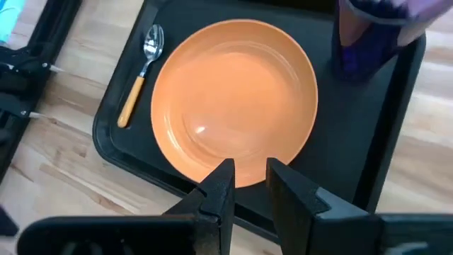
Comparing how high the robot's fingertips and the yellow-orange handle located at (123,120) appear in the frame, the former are lower.
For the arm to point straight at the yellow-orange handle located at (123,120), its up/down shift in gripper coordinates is 0.075 m down.
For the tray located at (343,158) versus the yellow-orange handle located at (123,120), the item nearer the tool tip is the tray.
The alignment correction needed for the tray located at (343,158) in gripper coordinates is 0.140 m right and 0.090 m down.
